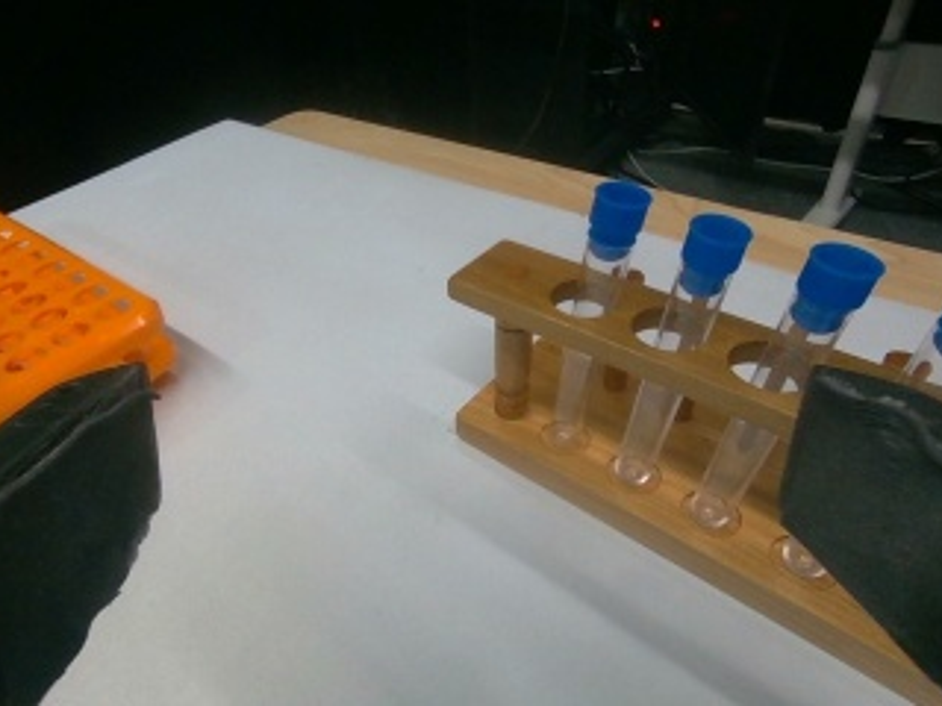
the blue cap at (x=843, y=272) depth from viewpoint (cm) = 15
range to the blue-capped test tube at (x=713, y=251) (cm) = 17
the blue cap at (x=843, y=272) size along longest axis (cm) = 2
